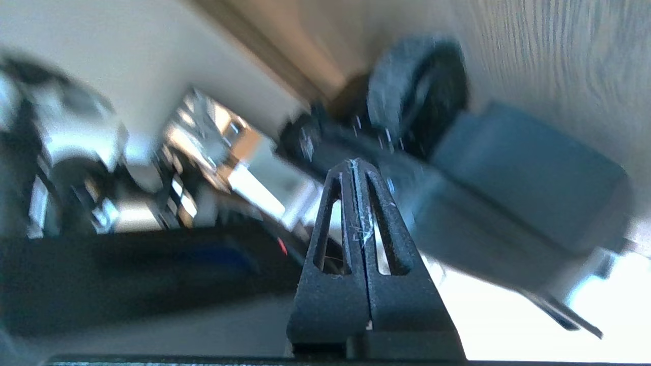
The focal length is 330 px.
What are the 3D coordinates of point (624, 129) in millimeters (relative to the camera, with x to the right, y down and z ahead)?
(317, -62, 344)

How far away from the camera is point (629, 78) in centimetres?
28.2

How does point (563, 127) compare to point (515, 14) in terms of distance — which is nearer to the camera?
point (515, 14)

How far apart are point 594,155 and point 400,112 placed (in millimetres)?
226

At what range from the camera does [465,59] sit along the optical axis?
0.405 meters

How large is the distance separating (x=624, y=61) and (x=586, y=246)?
0.597 feet

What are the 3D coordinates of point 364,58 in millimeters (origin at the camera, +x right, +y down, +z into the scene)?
(71, -238, 601)

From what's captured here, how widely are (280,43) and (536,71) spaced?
638 mm

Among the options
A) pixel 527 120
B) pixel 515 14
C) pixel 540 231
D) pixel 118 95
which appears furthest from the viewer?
pixel 118 95

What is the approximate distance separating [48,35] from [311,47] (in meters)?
0.510

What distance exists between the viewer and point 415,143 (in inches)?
16.28

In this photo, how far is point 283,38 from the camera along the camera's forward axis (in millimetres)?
785

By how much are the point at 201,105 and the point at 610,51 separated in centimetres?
83.3

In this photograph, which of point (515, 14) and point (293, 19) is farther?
point (293, 19)

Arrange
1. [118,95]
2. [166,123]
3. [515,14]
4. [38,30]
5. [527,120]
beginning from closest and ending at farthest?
[515,14] < [527,120] < [38,30] < [118,95] < [166,123]

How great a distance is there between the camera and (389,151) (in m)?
0.371

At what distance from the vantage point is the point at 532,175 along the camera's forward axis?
363mm

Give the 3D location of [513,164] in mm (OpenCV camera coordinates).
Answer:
(212, -25, 367)

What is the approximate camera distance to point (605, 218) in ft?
1.145

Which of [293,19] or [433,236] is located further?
[293,19]

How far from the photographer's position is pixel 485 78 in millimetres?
415

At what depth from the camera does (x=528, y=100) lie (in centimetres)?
40.1

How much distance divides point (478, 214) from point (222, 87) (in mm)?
782
